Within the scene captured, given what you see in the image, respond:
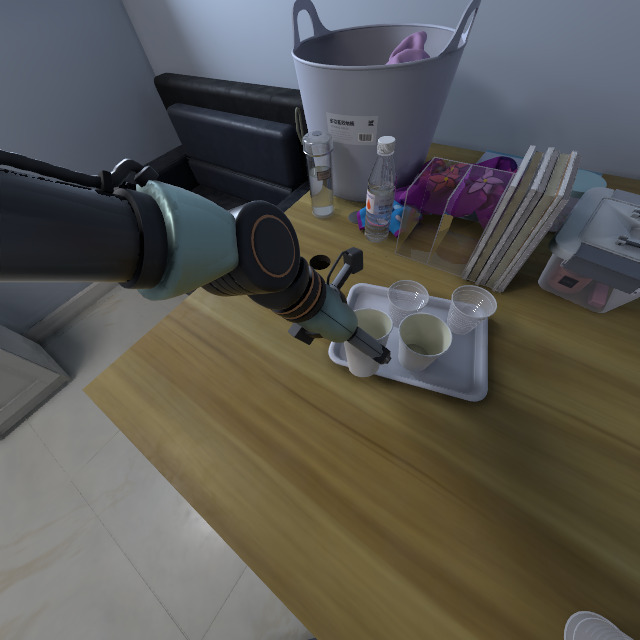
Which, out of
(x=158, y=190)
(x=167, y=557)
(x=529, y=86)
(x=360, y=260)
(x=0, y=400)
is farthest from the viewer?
(x=0, y=400)

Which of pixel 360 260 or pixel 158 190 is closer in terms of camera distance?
pixel 158 190

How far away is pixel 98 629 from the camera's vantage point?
0.854 meters

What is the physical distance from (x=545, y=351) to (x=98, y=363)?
6.087 ft

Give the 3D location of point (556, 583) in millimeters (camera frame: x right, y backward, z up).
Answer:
(277, -311, -309)

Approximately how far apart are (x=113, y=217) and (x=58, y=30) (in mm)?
1843

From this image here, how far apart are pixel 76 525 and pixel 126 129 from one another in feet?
6.182

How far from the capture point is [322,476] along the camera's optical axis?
39.1 centimetres

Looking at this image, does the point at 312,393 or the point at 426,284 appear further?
the point at 426,284

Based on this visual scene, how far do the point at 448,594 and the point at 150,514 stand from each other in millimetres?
1148

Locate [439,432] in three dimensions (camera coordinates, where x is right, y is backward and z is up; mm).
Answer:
(185, -411, -174)

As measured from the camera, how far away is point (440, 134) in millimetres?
909

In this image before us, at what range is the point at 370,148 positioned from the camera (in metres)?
0.622

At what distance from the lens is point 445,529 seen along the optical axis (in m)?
0.346

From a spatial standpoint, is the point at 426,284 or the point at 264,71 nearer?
the point at 426,284

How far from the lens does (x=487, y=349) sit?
0.463m

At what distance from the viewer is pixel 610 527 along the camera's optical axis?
0.334 metres

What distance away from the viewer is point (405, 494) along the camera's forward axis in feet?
1.216

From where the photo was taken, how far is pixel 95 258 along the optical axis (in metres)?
0.125

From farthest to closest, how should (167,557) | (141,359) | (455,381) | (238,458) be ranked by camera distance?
(167,557) > (141,359) > (455,381) > (238,458)

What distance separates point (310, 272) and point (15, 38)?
1783 millimetres

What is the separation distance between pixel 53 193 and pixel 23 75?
1772mm

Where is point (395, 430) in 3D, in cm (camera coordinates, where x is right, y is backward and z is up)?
(11.9, -41.8, -17.4)
